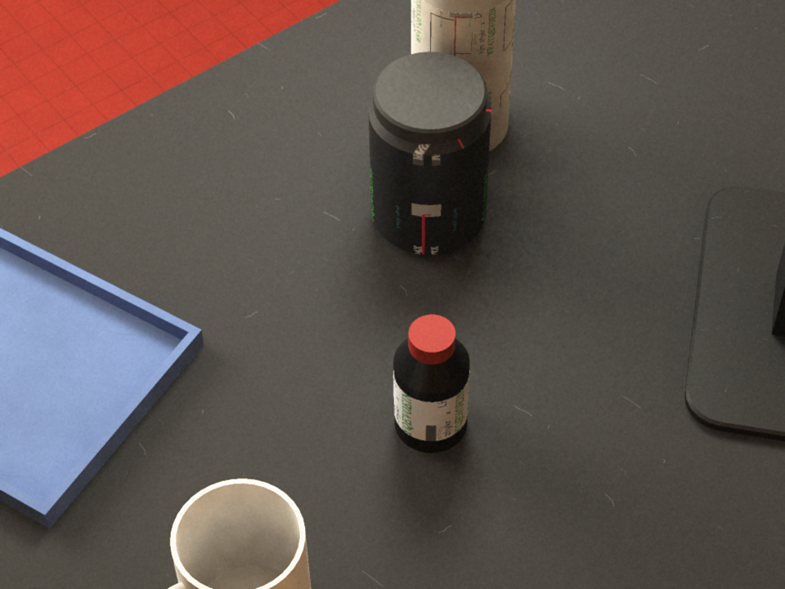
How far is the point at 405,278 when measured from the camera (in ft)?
4.05

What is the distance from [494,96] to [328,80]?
6.35 inches

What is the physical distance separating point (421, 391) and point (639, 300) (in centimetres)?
21.6

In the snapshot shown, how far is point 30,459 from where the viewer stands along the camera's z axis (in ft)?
3.73

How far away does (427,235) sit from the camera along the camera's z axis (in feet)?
4.01

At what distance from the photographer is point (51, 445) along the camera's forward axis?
45.04 inches

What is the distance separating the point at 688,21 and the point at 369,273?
373mm

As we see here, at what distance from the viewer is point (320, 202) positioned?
4.200ft

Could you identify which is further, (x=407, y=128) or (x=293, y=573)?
(x=407, y=128)

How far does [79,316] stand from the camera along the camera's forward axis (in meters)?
1.21

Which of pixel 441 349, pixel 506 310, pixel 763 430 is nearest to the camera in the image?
pixel 441 349

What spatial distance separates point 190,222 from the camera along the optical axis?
127.0 centimetres

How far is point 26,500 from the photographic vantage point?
110.1 centimetres

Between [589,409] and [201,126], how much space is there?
15.52 inches

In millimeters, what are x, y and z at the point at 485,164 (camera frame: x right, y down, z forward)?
(66, -92, 1202)

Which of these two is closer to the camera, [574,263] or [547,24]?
[574,263]

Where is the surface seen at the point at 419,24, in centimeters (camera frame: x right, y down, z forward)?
(2.0, -19.5, 122.0)

